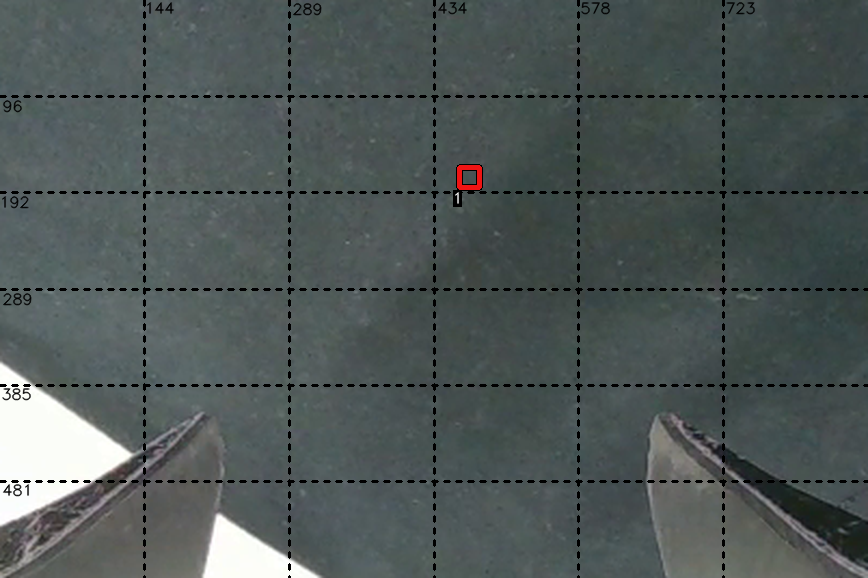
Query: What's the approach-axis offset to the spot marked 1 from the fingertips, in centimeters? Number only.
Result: 4.3
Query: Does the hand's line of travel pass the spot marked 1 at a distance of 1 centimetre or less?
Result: no
